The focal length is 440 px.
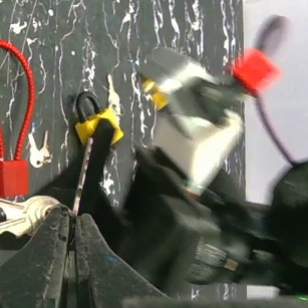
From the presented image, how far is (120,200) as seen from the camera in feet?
1.734

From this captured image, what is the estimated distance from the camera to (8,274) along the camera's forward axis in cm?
8.4

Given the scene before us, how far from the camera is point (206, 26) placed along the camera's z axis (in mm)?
803

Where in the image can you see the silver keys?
[37,210]

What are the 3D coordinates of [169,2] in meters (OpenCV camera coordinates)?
(0.020, -0.228, 0.673)

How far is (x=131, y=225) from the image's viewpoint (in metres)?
0.259

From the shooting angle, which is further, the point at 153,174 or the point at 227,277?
the point at 227,277

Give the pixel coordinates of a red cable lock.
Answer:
(8, 177)

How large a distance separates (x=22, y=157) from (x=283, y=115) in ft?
2.254

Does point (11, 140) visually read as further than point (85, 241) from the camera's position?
Yes

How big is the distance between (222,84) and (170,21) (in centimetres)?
47.4

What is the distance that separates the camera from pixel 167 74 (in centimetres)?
22.9

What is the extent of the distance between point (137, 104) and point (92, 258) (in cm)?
49.0

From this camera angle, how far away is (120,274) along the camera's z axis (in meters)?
0.088

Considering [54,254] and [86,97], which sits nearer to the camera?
[54,254]

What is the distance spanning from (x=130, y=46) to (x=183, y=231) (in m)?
0.411

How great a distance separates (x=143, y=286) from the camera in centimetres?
8.4

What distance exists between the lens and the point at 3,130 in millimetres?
371

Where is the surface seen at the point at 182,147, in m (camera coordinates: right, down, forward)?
(0.014, -0.004, 0.245)
